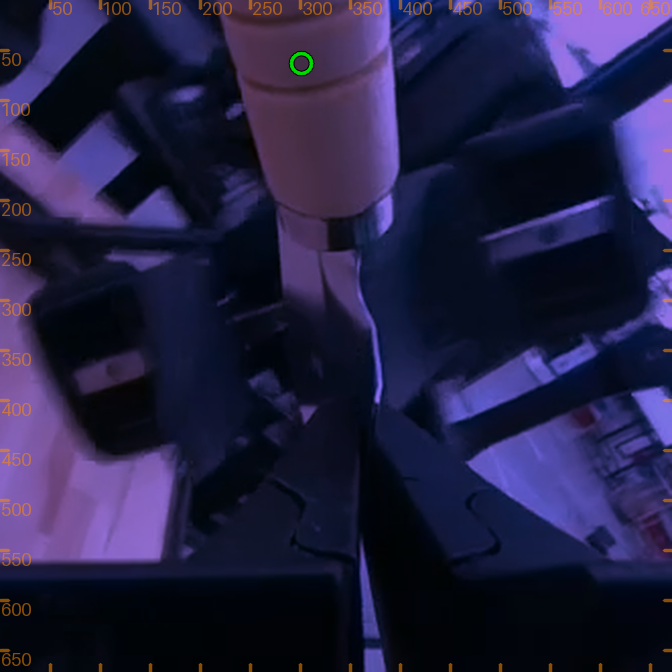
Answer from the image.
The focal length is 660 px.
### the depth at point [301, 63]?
82 millimetres

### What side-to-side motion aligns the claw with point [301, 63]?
9 millimetres left

